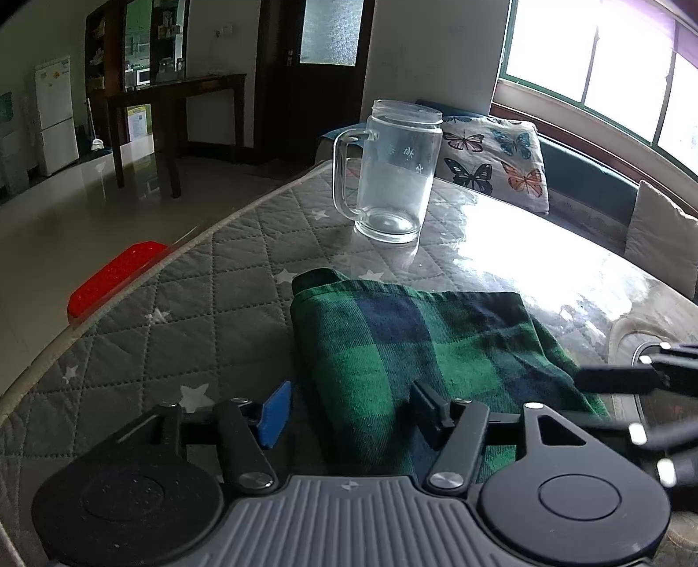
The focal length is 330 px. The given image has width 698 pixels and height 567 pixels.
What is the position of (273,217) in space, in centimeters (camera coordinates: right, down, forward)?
(-9.0, -8.0, 38.1)

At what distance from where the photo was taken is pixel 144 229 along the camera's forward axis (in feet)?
5.563

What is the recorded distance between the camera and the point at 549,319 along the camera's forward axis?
288mm

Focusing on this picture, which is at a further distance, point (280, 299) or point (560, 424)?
point (280, 299)

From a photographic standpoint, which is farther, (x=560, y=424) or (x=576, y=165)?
(x=576, y=165)

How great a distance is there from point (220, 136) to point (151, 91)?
0.856m

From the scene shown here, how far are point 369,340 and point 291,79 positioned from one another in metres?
2.668

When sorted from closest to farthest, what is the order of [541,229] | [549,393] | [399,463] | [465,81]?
[399,463] < [549,393] < [541,229] < [465,81]

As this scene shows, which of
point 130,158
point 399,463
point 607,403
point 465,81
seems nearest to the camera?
point 399,463

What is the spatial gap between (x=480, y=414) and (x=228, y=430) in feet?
0.257

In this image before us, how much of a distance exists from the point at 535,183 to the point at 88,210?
2932mm

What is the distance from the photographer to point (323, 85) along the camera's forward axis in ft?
7.014

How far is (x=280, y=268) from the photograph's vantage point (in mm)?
301

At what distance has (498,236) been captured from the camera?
411 mm

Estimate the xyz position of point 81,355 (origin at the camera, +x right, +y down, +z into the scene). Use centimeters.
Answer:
(-21.0, 5.1, 18.8)

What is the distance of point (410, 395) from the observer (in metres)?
0.150

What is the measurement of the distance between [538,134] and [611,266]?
153.9 centimetres

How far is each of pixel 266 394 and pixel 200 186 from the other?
2371mm

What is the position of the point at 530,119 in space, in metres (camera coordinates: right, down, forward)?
(1.161, -1.088, 1.693)

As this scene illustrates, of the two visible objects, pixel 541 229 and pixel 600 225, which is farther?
pixel 600 225

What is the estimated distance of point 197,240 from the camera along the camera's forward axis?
1.064 feet

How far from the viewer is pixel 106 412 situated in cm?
16.0

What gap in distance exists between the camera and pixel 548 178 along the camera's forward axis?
1.463 m
